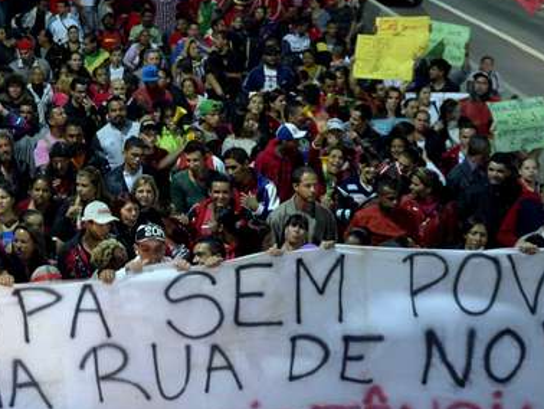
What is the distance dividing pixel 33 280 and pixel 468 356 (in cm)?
234

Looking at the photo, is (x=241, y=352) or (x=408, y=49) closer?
(x=241, y=352)

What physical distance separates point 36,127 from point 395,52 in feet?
14.1

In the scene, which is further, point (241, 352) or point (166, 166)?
point (166, 166)

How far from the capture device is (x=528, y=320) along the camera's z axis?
19.5ft

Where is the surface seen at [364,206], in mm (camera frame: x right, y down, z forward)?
(657, 14, 8164)

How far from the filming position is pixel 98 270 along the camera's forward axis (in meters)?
6.23

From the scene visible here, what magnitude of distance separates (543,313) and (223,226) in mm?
2584

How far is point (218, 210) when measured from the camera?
7.97 m

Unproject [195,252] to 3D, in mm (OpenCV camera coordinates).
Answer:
(-423, 264, 6240)

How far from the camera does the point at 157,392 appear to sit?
227 inches

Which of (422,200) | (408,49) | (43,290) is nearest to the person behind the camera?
(43,290)

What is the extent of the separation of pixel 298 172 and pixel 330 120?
2.87 meters

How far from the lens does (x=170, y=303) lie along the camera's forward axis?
5729 mm

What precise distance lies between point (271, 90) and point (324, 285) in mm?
6046

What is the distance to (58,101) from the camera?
36.7 ft

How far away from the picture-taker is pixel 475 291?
592 cm

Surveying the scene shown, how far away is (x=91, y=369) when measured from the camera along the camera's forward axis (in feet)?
18.7

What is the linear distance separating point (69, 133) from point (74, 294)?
396 cm

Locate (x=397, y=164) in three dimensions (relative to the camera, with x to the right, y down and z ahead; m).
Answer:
(1.00, -0.32, 9.13)

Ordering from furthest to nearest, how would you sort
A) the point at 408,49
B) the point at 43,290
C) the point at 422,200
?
the point at 408,49 > the point at 422,200 > the point at 43,290

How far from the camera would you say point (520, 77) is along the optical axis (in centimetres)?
2137
